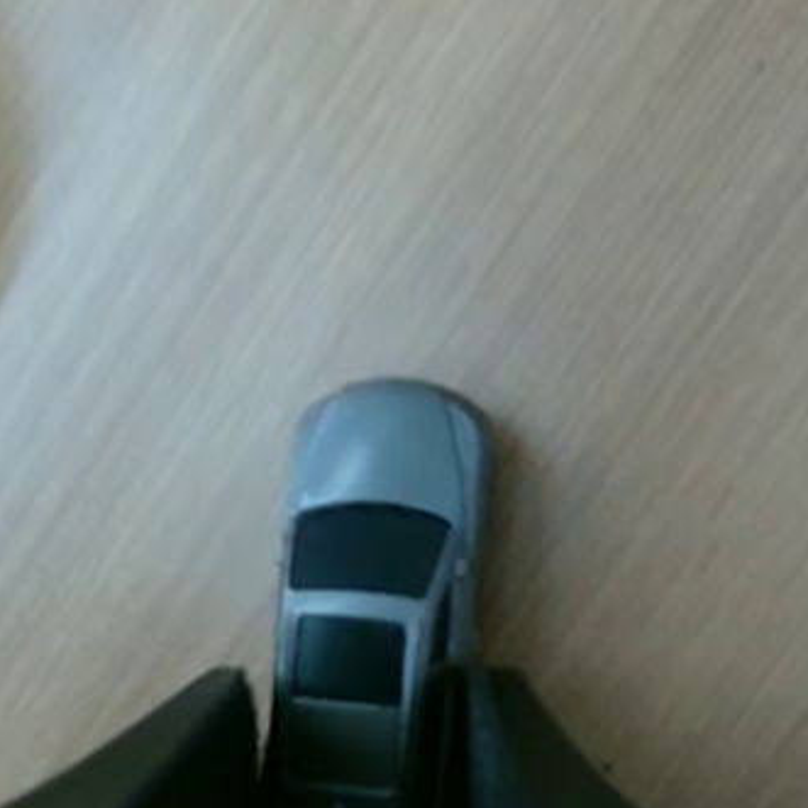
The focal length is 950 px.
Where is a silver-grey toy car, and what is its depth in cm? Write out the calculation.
Pixel: (379, 565)
Edge pixels: (278, 632), (477, 649)
Size in pixels = sqrt((477 - 278)**2 + (649 - 632)**2) = 200 px
Physical size ~ 2.5 cm
Distance = focal length * physical size / size in pixels = 950 * 2.5 / 200 = 11.9 cm
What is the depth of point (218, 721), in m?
0.102
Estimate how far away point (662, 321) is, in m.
0.129
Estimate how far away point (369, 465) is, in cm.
11.5
